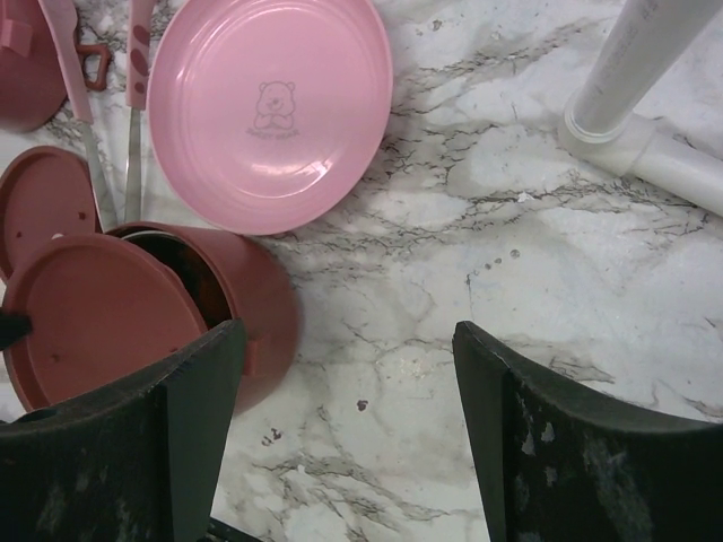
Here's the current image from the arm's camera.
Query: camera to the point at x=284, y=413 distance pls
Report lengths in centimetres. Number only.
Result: 35
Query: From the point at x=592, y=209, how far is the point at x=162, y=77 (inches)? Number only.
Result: 13
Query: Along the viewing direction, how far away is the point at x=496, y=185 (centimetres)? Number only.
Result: 30
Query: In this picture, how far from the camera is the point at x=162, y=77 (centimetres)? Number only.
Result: 35
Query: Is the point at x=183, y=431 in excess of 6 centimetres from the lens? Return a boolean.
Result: true
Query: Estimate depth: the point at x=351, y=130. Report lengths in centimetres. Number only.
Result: 32
